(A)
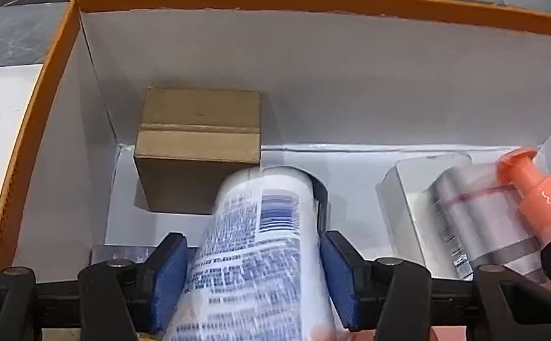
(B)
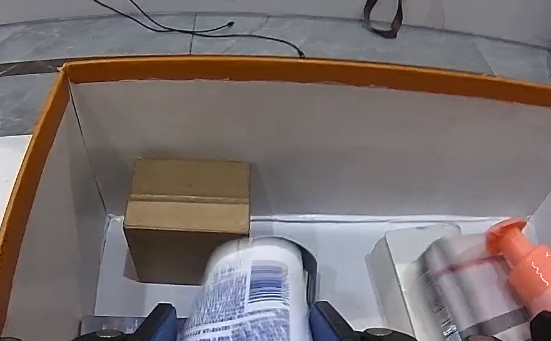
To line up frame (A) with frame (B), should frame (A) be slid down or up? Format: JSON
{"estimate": "down"}
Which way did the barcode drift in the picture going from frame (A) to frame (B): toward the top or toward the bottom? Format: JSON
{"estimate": "toward the bottom"}
